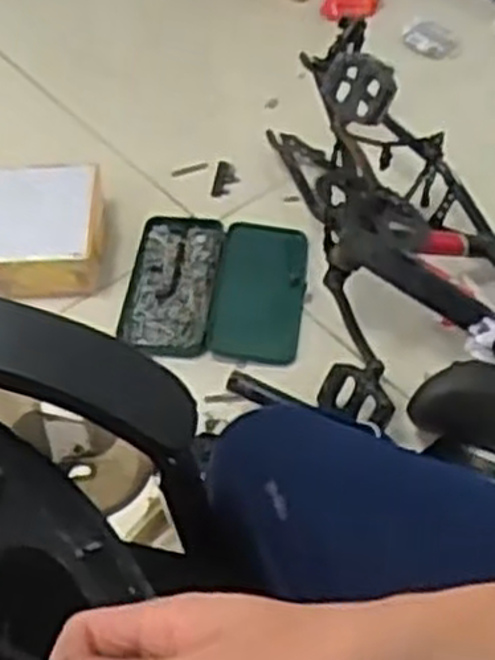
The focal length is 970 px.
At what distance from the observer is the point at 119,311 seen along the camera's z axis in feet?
4.535

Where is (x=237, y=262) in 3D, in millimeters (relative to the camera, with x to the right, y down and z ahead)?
(-15, -99, 1407)

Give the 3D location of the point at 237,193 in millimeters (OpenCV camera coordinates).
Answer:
(-16, -210, 1487)

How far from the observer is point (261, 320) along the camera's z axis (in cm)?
133.8

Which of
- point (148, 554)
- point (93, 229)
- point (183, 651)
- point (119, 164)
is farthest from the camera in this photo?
point (119, 164)

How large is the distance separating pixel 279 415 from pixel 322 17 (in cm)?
135.4

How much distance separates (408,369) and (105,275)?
43.5 cm

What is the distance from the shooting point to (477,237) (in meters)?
1.350

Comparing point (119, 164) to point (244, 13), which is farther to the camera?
point (244, 13)

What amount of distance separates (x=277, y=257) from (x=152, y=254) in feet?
0.597

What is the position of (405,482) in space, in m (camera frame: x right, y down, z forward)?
(0.093, 0.090, 0.584)

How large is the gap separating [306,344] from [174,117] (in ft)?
1.652

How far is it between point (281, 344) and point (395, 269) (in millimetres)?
201

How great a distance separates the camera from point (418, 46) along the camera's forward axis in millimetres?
1742

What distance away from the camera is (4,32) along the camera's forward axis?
5.743 ft

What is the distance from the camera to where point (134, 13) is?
175.4 centimetres

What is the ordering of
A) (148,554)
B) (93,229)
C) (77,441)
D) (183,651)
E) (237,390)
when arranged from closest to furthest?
(183,651) → (77,441) → (148,554) → (237,390) → (93,229)

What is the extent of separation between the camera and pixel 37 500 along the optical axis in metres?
0.508

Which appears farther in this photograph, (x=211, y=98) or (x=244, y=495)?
(x=211, y=98)

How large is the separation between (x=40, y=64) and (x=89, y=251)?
52.9cm

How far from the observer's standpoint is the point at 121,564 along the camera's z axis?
20.41 inches

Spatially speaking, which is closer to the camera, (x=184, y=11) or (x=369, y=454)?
(x=369, y=454)

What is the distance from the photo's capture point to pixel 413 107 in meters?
1.672
